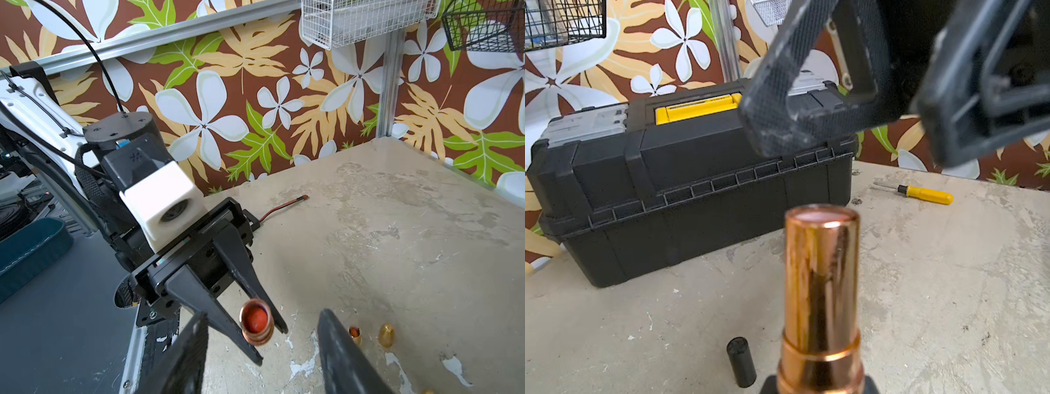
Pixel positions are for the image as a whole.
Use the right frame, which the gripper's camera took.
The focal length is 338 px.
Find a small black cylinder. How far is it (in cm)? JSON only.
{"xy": [740, 362], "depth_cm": 31.3}
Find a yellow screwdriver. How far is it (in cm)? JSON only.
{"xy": [924, 194], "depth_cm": 56.5}
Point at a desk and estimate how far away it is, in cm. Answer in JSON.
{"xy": [994, 305], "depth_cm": 38.8}
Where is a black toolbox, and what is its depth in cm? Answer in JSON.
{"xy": [682, 190], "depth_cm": 42.5}
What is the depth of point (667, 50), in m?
0.676
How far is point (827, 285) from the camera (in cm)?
6.6
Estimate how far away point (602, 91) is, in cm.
58.1
